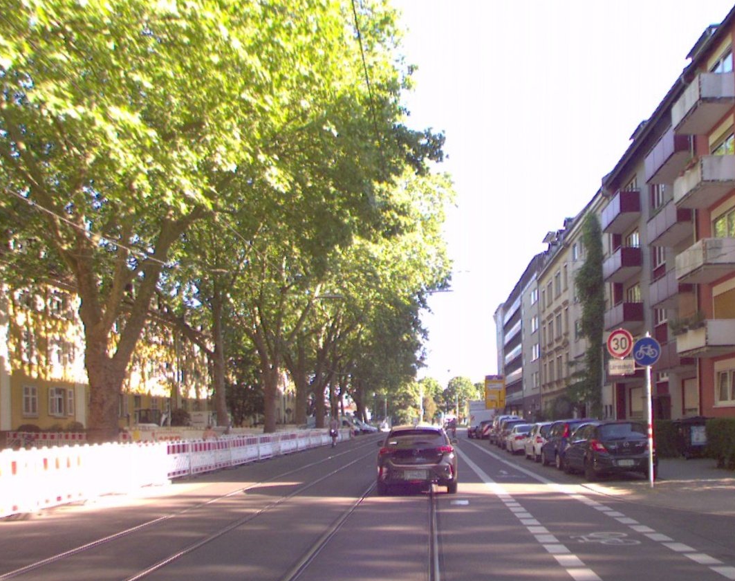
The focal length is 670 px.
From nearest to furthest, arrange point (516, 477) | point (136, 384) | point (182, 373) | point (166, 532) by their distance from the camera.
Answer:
point (166, 532)
point (516, 477)
point (136, 384)
point (182, 373)

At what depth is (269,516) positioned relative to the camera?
10662mm

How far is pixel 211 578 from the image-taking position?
6323mm

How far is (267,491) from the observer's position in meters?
14.7

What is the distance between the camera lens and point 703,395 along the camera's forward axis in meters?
24.4

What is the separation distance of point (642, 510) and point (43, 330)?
38170 mm

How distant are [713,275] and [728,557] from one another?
19046 mm

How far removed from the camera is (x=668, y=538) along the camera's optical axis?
7671mm

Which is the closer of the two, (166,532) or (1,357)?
(166,532)

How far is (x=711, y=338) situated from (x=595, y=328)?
18923 millimetres

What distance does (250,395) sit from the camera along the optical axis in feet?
236

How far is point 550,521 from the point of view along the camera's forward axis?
905 centimetres

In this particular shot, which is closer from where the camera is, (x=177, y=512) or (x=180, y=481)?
(x=177, y=512)

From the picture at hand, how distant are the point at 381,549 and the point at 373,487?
25.2 ft

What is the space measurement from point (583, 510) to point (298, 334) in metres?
47.7

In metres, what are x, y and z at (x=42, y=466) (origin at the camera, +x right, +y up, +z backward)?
(-5.96, -3.26, -12.65)

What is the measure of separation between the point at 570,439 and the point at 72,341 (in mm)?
35043

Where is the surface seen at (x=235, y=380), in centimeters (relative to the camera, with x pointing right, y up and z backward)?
(-1403, -982, -7390)

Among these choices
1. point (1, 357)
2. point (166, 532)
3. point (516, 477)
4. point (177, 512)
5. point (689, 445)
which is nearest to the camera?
point (166, 532)

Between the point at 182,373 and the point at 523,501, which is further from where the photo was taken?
the point at 182,373

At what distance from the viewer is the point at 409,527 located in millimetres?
9088

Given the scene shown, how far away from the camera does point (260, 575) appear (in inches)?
257

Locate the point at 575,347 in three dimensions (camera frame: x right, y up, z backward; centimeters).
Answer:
(1514, -403, -4720)
